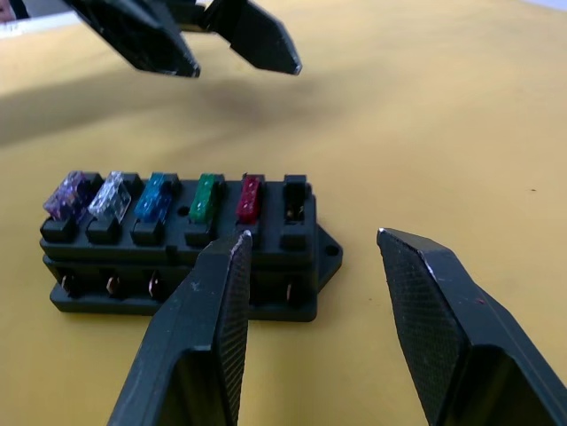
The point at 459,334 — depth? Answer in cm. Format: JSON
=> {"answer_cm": 6}
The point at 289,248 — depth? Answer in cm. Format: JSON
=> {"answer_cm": 11}
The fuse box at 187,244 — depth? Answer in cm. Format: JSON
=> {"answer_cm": 12}
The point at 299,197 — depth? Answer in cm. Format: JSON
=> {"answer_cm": 13}
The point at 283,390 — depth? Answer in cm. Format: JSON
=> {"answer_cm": 10}
